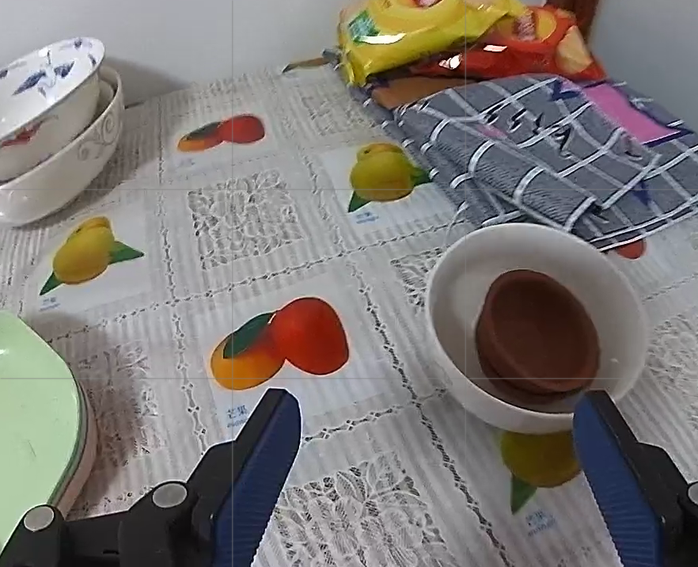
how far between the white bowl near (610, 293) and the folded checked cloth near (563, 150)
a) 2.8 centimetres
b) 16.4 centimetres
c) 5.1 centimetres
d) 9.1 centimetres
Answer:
b
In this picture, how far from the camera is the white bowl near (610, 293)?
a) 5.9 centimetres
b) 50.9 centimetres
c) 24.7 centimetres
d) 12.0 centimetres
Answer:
c
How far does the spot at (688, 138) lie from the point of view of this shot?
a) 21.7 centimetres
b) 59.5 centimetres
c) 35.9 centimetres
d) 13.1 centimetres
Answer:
c
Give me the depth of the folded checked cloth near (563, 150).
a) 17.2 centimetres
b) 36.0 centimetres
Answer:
b
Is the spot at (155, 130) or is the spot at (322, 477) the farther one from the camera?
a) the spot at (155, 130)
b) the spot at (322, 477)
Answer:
a
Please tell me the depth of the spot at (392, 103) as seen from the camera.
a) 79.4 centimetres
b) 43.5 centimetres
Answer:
b
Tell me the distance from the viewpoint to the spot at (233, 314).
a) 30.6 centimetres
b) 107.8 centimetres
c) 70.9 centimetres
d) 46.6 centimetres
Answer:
a
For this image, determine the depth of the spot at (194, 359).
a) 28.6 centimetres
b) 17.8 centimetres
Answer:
a
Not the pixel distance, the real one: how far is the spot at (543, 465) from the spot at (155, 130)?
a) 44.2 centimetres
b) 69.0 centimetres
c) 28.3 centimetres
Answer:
a
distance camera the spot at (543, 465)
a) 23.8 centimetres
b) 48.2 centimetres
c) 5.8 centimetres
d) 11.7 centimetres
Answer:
a
